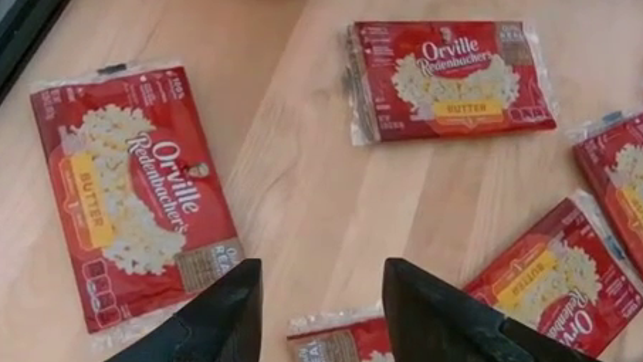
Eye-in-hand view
From where this photo was taken, how far away is the yellow strip located at (91,183)? Answer in a sentence.
I'd say 28.1 centimetres.

From where this photo was taken, how far away is the surface at (307,324)? Answer in a sentence.
I'd say 30.7 centimetres.

From where this photo was taken, how far away is the surface at (381,348)? Answer in a sentence.
I'd say 30.4 centimetres.

From where this photo was taken, how far away is the surface at (263,205)? Answer in a sentence.
I'd say 32.4 centimetres.

